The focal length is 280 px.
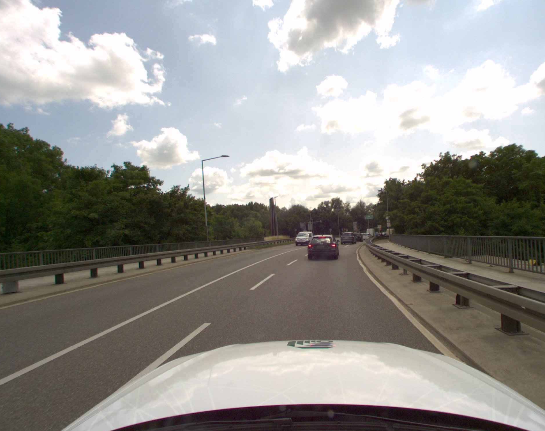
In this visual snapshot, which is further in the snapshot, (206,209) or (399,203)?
(399,203)

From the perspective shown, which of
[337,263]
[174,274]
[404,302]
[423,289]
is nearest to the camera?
[404,302]

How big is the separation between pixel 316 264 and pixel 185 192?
67.4 feet

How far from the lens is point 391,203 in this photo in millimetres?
44162

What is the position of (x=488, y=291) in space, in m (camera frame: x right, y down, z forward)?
(2.81, 0.97, 3.27)

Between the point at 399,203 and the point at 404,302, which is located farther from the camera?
the point at 399,203

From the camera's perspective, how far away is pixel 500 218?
35.8 meters

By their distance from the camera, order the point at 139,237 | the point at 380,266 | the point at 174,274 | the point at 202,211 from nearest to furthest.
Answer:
the point at 380,266 → the point at 174,274 → the point at 139,237 → the point at 202,211

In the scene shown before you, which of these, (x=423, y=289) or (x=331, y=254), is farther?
(x=331, y=254)

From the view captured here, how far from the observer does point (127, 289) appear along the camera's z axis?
8.69 meters

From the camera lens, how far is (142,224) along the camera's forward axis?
948 inches

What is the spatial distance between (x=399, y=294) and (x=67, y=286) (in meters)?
9.51

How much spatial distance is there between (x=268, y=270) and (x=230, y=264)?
3.93 m

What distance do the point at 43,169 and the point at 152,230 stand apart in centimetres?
4239

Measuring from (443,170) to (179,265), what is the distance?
56.2 metres

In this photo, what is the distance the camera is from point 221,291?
7723 mm

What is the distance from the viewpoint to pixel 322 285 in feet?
26.2

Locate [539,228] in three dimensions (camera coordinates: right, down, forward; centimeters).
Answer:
(3586, 165, 3345)

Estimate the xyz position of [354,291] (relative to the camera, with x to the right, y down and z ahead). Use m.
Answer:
(2.12, 1.96, 6.92)

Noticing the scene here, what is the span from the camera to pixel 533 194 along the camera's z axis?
42.5m

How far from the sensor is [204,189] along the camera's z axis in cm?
2719

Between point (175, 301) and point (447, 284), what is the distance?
5.77 meters

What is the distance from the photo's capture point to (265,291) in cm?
758
